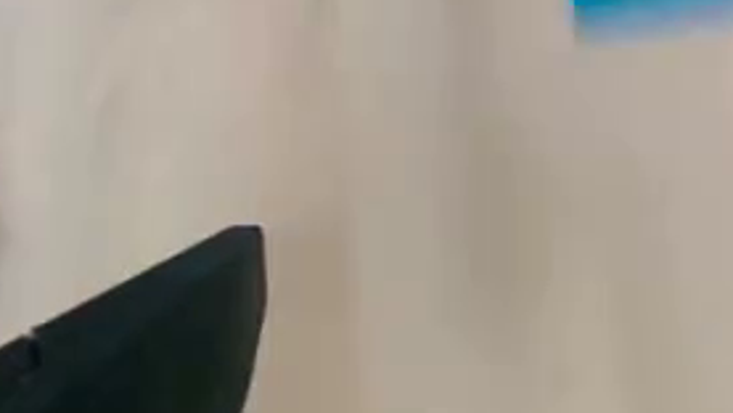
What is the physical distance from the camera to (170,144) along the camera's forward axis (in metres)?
0.363

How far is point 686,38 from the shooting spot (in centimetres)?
36.1

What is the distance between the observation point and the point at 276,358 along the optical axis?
332 mm

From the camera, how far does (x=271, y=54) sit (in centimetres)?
37.3

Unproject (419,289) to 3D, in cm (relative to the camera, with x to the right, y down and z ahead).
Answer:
(2.1, 3.2, 33.6)

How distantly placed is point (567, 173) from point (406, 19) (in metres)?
0.098

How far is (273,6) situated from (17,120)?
0.116 m

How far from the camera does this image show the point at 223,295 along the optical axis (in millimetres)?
97

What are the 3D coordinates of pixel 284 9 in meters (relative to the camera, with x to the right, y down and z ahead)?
(-0.036, -0.087, 0.380)

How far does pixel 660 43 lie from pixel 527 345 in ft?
0.474

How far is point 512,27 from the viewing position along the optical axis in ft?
1.210

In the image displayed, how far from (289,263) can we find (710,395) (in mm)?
166

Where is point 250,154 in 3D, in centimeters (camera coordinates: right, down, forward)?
(-4.6, -2.2, 35.9)

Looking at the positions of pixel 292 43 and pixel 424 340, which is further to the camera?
pixel 292 43

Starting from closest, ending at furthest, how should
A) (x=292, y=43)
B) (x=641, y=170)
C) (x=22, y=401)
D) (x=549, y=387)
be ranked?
1. (x=22, y=401)
2. (x=549, y=387)
3. (x=641, y=170)
4. (x=292, y=43)

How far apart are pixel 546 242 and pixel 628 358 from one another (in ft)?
0.176

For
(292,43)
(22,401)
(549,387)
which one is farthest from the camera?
(292,43)

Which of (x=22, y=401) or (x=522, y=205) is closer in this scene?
(x=22, y=401)

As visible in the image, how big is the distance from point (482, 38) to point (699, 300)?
14.1 centimetres

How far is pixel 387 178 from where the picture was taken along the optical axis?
35.1 centimetres

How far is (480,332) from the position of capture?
1.079ft

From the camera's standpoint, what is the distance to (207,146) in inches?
14.24

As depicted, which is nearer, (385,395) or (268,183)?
(385,395)
